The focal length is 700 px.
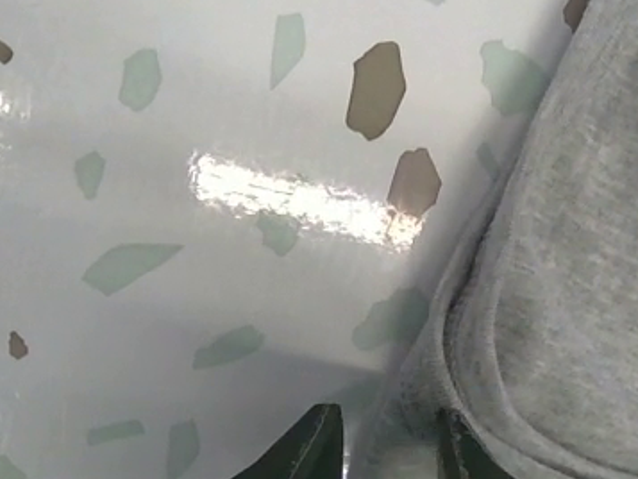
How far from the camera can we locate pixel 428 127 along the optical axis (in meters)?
0.15

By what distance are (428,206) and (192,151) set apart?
0.05 m

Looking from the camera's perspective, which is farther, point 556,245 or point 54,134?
point 556,245

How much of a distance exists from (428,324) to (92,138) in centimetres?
7.8

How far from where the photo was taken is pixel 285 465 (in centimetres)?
10.6

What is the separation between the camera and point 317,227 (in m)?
0.15

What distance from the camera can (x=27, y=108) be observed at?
0.442 ft

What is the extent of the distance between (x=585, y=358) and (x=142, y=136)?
0.12 meters

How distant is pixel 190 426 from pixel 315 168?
0.196 feet

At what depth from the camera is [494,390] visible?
152 mm

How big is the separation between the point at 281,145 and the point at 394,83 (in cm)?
2.8

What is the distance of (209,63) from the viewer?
0.14 metres

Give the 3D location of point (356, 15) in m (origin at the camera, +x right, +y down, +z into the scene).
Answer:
(0.008, -0.045, 0.147)

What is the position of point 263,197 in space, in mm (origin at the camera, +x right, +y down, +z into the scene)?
(-11, -8, 147)

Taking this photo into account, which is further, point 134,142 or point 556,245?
point 556,245

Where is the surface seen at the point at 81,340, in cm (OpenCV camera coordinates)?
(-4.5, 2.0, 14.1)

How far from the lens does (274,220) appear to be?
0.485 feet

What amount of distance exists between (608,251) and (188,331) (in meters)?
0.10

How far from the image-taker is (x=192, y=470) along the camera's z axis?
5.88 inches

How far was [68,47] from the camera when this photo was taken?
0.14 m
